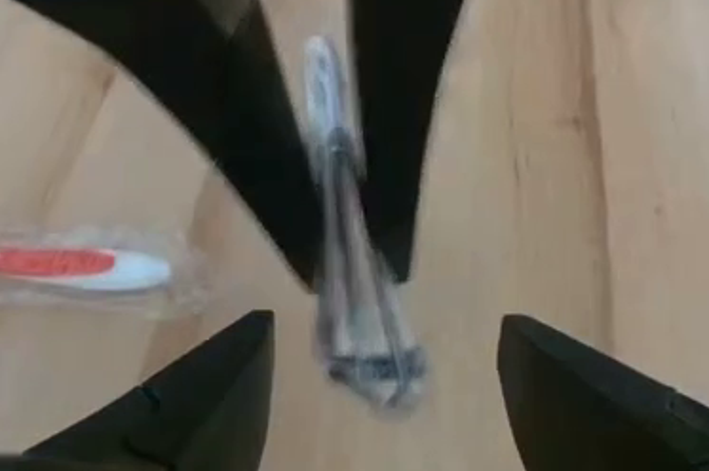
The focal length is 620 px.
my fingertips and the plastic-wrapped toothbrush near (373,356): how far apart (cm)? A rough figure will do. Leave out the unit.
1
